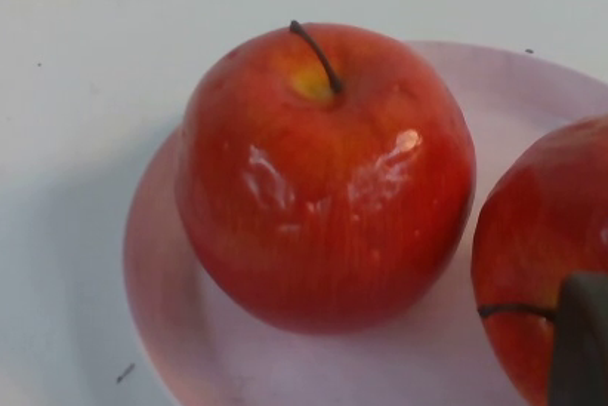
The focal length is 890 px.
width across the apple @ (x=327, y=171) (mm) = 76
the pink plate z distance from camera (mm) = 234
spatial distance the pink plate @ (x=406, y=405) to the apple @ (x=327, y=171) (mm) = 71
